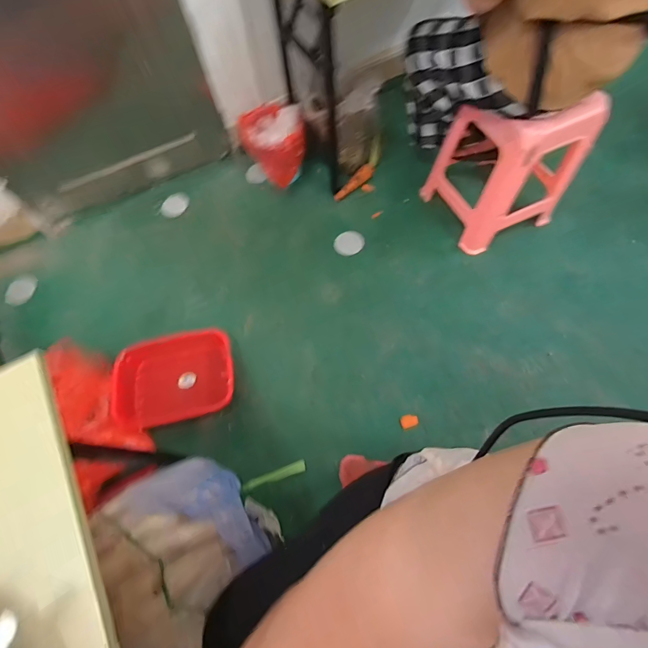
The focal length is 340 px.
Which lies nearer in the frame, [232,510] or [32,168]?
[232,510]

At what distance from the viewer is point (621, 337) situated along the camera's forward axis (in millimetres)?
1178

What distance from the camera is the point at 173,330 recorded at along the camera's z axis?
48.31 inches

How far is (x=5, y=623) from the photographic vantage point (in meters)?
0.287

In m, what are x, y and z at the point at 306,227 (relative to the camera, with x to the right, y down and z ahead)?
(-0.071, -0.403, 1.429)

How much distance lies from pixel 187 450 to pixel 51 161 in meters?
1.165

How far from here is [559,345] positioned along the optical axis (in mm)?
1170

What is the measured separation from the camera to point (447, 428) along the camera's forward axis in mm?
1065

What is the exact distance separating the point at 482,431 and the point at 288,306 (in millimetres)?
784

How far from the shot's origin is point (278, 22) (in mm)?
1162

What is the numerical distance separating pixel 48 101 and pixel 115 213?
0.406 metres

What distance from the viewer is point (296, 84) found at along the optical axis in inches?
51.27

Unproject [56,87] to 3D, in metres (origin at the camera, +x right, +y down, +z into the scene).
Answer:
(-0.889, -0.787, 1.134)

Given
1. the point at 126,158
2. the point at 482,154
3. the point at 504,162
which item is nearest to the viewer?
the point at 504,162

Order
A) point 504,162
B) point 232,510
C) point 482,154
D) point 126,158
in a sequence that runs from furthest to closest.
point 126,158, point 482,154, point 504,162, point 232,510

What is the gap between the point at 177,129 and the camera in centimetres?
137.6

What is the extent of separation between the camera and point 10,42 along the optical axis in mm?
1000

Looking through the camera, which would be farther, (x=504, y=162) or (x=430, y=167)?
(x=430, y=167)

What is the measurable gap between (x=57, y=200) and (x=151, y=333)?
2.262 ft

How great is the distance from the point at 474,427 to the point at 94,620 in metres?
1.005

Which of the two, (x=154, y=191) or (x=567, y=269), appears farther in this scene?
(x=154, y=191)

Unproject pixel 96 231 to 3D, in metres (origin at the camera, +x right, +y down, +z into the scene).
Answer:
(-0.937, -0.379, 1.401)

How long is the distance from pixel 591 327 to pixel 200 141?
5.451 ft
